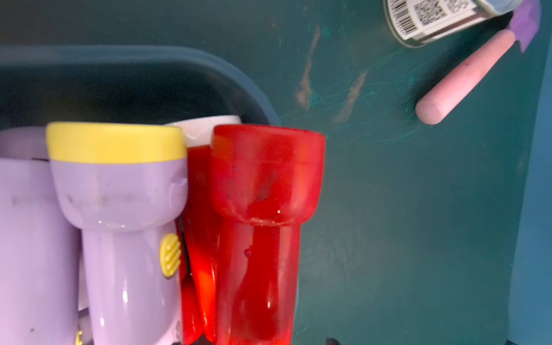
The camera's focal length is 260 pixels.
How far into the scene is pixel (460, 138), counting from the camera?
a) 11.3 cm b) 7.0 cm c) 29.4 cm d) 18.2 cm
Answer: c
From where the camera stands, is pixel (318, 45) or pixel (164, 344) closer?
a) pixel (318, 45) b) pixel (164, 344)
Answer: b
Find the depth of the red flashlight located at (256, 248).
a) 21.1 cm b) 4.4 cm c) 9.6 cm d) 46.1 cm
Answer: c
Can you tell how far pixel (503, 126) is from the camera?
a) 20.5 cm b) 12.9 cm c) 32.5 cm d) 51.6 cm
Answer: c
